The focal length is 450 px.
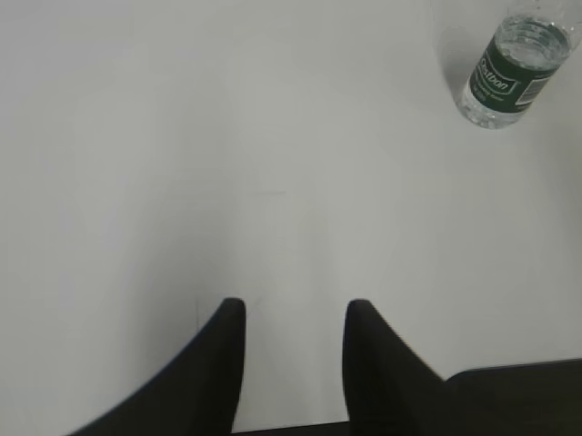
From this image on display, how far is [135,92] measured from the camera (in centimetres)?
42.3

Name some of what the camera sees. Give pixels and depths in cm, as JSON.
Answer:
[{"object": "bottle", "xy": [511, 68], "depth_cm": 34.6}]

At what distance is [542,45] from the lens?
329 millimetres

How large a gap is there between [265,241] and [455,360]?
0.16 m

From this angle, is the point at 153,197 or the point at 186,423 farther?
the point at 153,197

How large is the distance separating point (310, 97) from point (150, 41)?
0.573ft

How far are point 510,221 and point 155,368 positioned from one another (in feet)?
0.97

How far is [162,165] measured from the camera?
38.5cm

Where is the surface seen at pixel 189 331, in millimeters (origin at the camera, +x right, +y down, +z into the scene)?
(-72, 92, 320)

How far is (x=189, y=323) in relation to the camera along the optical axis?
0.32m

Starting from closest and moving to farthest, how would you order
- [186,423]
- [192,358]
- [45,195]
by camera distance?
[186,423]
[192,358]
[45,195]

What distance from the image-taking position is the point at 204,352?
8.9 cm

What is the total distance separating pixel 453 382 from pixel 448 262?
0.292 feet

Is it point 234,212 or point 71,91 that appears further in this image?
point 71,91

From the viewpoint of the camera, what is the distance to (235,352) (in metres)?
0.10

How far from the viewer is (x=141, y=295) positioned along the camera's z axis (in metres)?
0.33

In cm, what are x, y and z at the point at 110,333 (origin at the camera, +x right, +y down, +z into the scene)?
(-12.7, 9.2, 31.8)

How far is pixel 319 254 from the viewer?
0.35 m
